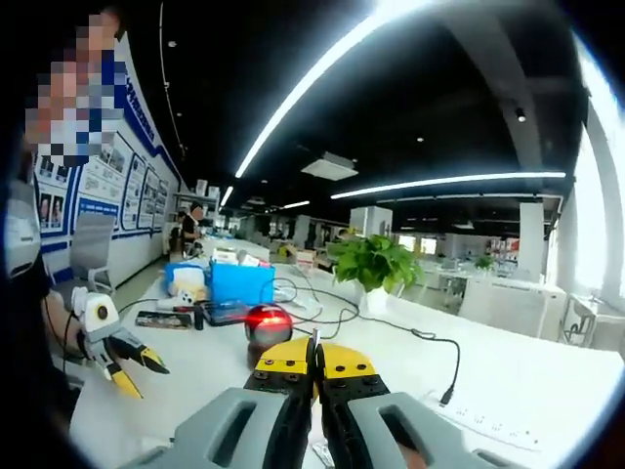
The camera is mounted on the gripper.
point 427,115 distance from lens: 2083 millimeters
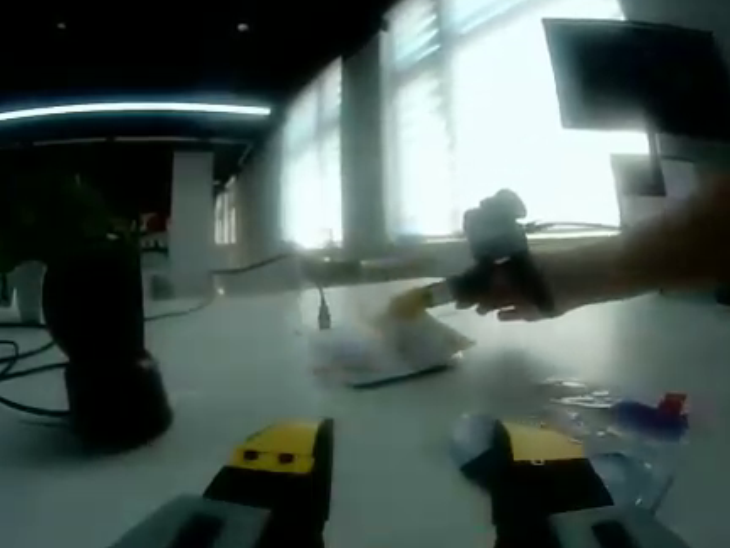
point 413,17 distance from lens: 2175 millimeters
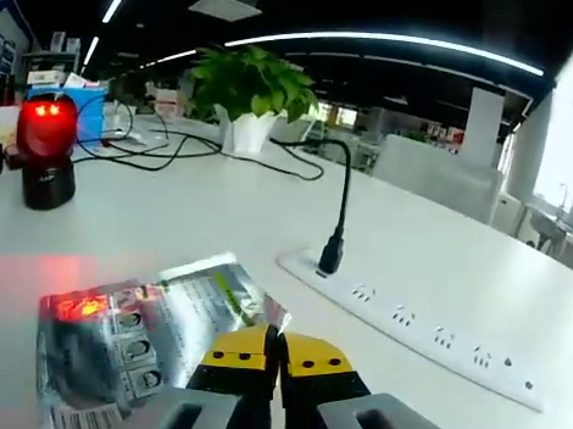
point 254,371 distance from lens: 72 millimeters
